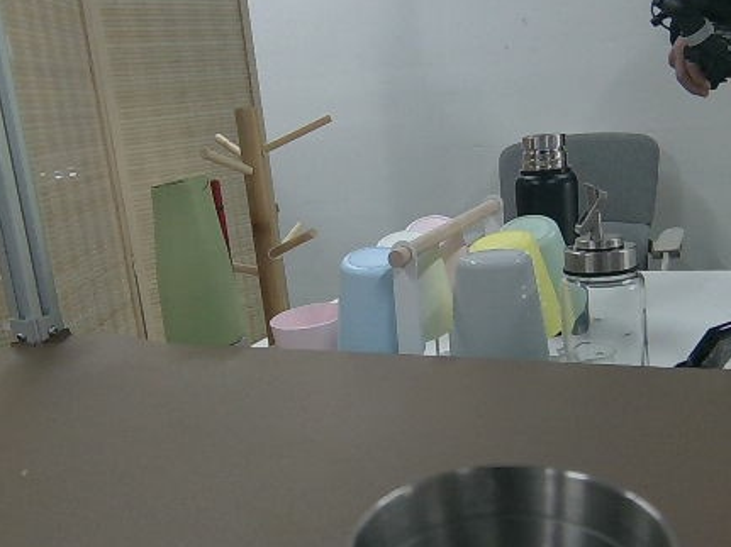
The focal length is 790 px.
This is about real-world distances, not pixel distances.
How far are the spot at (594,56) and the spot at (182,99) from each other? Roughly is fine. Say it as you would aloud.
one hundred twenty-two centimetres
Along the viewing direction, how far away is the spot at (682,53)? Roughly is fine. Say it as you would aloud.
one hundred twenty centimetres
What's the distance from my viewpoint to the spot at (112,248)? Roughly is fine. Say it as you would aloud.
one hundred fifty-eight centimetres
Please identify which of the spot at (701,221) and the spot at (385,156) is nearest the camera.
the spot at (701,221)
